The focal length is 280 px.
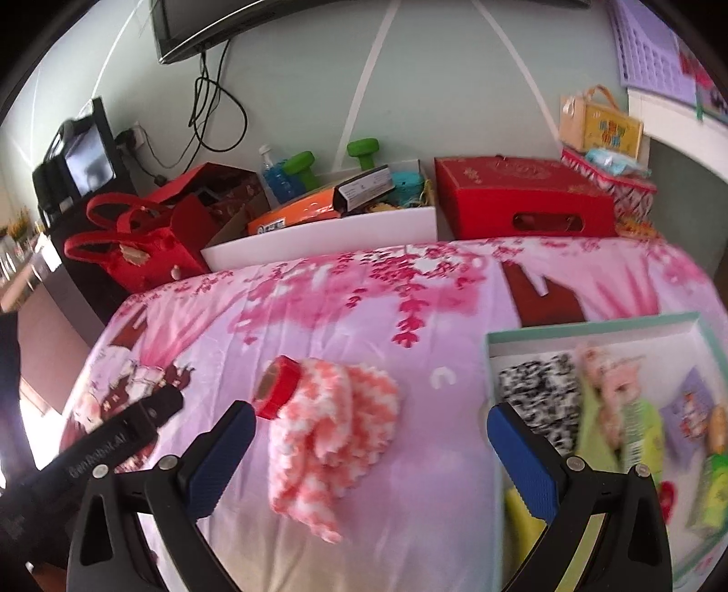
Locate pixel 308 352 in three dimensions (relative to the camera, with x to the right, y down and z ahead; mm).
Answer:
(-58, 29, 262)

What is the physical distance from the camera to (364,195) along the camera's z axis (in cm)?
40.3

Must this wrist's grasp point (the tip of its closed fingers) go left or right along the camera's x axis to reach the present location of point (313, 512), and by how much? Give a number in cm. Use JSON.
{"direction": "left", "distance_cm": 3.4}

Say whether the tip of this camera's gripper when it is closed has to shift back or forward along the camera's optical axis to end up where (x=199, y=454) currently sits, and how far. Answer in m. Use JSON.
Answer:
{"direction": "back", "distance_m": 0.062}

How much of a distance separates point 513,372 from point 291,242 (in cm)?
35.5

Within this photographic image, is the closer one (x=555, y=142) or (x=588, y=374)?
(x=588, y=374)

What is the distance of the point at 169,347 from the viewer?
0.308 meters

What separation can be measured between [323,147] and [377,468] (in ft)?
2.148

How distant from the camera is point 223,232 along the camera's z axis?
1.627 feet

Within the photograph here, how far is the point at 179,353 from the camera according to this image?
29.6cm

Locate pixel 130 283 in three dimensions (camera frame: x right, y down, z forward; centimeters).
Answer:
(-55.6, -8.8, 47.3)

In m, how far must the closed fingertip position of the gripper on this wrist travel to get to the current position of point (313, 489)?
0.079

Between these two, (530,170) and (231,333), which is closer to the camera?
(231,333)

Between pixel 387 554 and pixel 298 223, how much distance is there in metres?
0.422

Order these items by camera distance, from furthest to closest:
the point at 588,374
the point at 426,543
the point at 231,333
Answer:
the point at 231,333
the point at 588,374
the point at 426,543

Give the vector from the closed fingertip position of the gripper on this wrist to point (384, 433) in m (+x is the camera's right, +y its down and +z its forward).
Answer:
(0.010, 0.041, 0.054)

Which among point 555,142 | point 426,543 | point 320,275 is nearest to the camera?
point 426,543

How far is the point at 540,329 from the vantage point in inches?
7.61

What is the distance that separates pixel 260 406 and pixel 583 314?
0.308 metres

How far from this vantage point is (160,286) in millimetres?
471

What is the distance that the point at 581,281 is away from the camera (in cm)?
25.1

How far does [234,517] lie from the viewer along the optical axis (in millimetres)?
154

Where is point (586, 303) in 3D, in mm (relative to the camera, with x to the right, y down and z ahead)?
(228, -19, 228)

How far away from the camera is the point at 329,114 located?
0.506 m

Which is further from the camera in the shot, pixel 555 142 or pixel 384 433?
pixel 555 142

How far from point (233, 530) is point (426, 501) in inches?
5.60

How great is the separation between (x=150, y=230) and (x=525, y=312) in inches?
22.69
